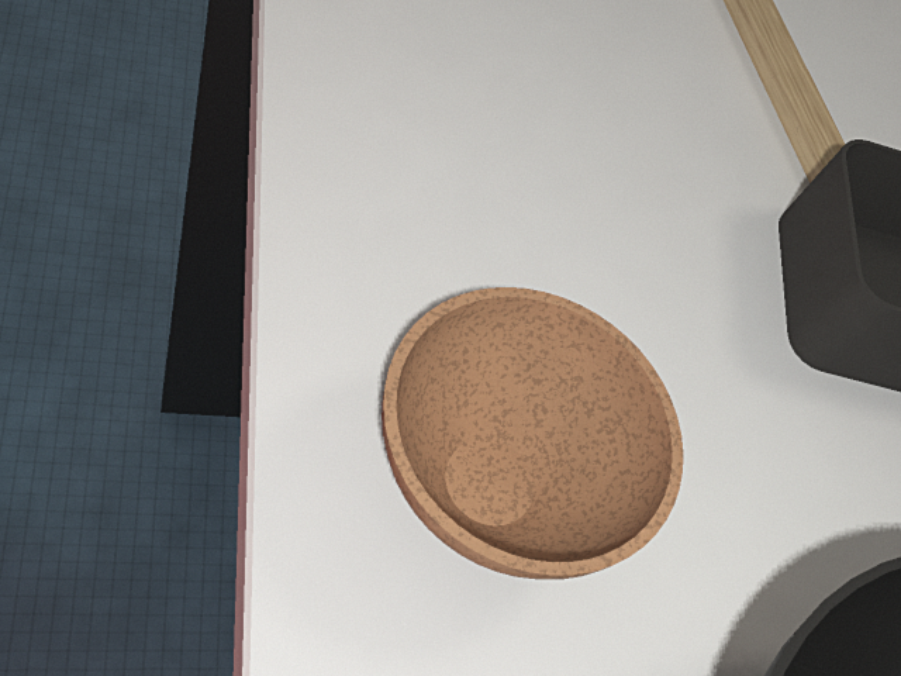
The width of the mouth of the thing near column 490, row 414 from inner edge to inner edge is 8.9 cm.
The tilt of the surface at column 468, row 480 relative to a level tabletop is 0 deg.
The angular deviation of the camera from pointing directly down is 35 deg.
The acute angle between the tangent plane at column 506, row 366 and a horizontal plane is 56 deg.
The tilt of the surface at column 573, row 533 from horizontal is 53 deg.
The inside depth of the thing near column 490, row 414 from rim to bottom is 4.8 cm.
